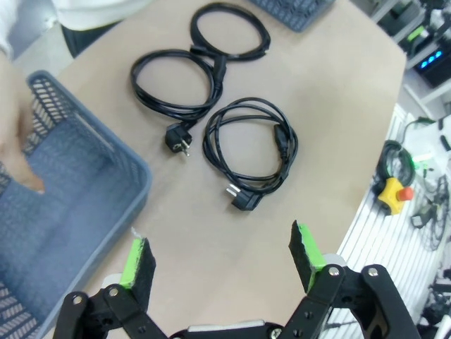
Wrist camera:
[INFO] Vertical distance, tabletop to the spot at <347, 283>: 0.292 m
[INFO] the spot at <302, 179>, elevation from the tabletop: 0.000 m
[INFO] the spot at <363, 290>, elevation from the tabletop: 0.298 m
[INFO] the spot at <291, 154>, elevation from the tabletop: 0.020 m
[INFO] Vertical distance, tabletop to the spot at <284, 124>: 0.021 m
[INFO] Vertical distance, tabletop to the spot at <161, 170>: 0.000 m
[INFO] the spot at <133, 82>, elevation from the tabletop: 0.018 m
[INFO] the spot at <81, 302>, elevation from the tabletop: 0.277 m
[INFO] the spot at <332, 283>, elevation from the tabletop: 0.296 m
